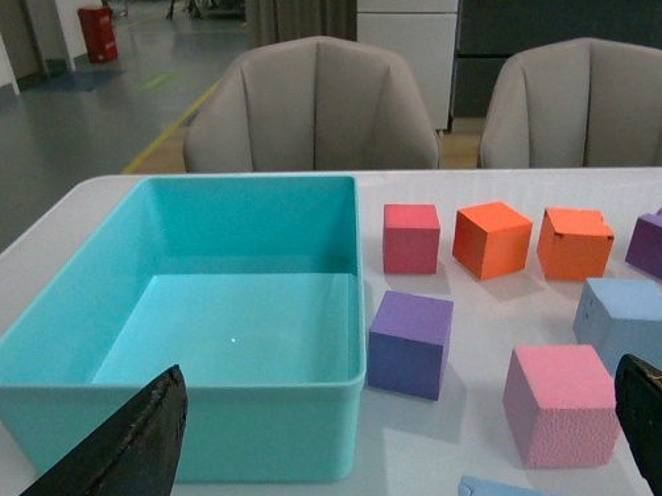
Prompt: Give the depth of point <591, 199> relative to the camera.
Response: 29.8 in

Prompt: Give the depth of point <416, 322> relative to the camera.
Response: 16.2 in

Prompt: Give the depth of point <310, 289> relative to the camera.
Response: 22.2 in

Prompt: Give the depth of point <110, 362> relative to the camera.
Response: 18.5 in

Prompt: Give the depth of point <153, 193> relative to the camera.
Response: 22.8 in

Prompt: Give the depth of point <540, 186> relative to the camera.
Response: 31.4 in

